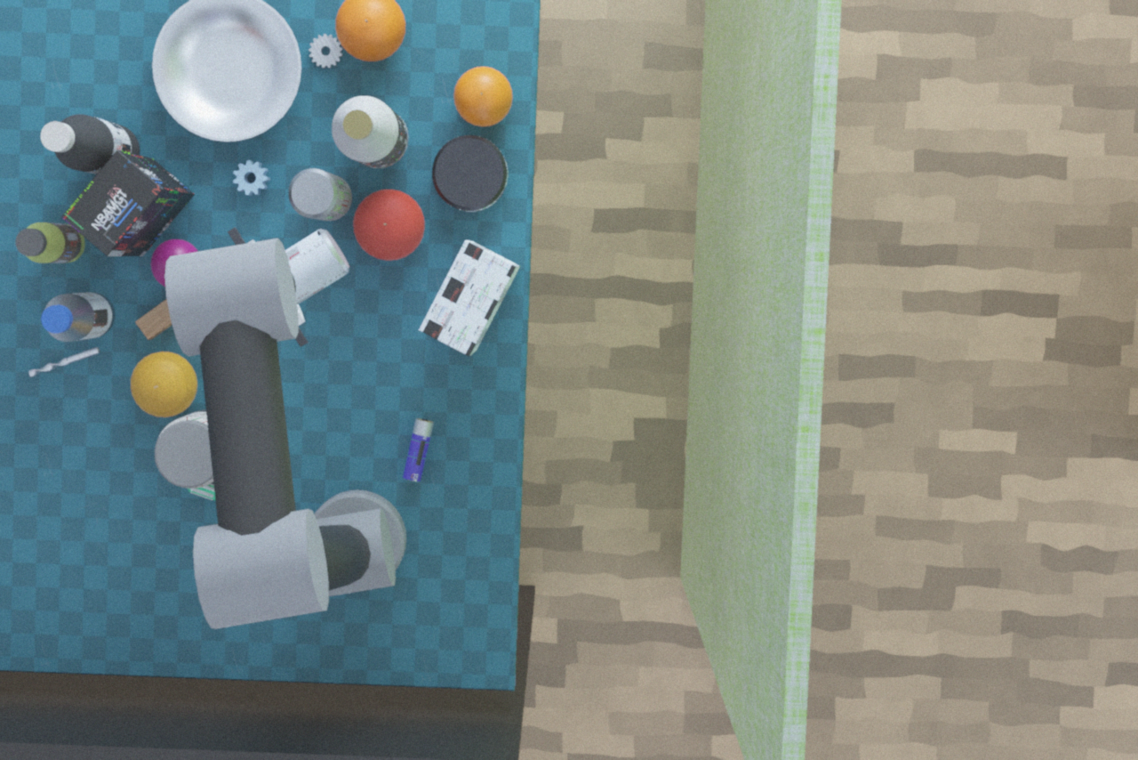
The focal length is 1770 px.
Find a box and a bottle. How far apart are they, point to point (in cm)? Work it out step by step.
Box: pixel (469, 297), depth: about 188.8 cm
Bottle: pixel (87, 141), depth: about 185.7 cm
Offset across the image: about 43.0 cm
Depth offset = 188.8 - 185.7 = 3.1 cm
Straight-line distance = sqrt(offset across the image^2 + depth offset^2) = sqrt(43.0^2 + 3.1^2) = 43.1 cm
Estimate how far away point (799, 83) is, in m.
1.62
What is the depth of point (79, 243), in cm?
201.5
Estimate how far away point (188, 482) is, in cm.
193.9
